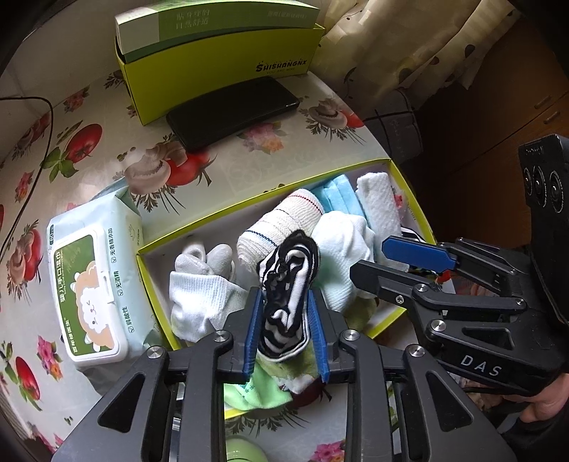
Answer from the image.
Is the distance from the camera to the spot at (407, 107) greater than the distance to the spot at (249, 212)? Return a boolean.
True
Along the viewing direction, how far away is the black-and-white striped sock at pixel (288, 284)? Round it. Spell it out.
Five inches.
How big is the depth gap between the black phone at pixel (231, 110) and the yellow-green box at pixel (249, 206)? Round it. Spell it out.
Two inches.
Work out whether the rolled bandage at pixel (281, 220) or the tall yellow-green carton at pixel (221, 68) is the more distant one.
The tall yellow-green carton.
